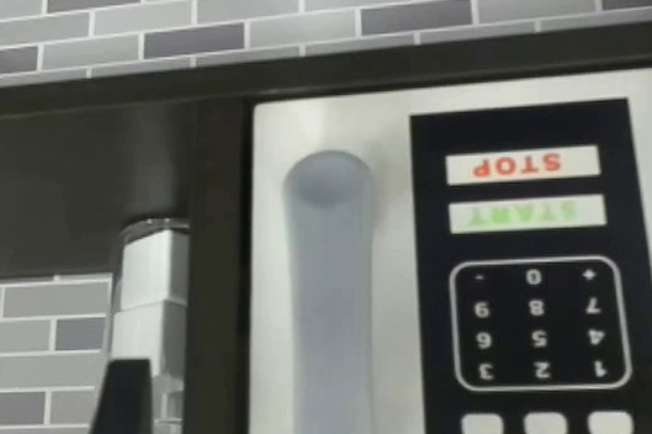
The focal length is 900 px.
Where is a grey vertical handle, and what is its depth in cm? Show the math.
Pixel: (328, 194)
Edge pixels: (294, 376), (370, 372)
Size in pixels = √((370 − 294)² + (376 − 372)²) = 76 px
Real size ≈ 1.4 cm
Depth = focal length × real size / size in pixels = 900 × 1.4 / 76 = 16.6 cm
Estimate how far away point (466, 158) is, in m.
0.203
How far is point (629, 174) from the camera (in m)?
0.195
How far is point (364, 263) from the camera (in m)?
0.179
